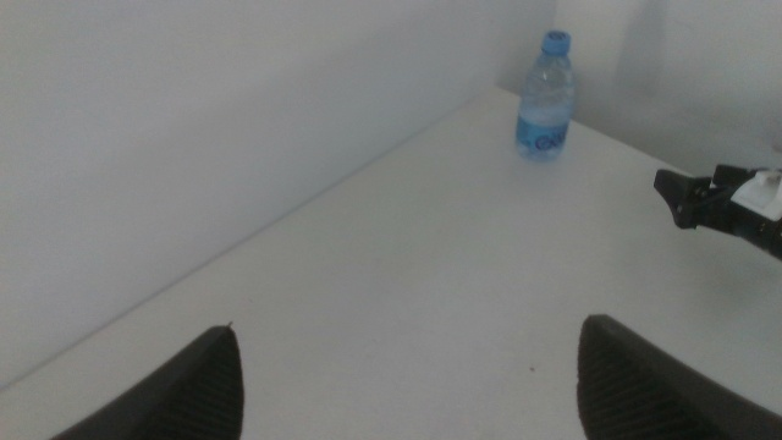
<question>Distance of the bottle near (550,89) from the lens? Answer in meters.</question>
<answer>0.664 meters</answer>
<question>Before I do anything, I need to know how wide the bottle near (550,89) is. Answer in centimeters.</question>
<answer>6.3 centimeters</answer>
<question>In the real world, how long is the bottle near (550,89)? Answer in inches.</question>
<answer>6.6 inches</answer>
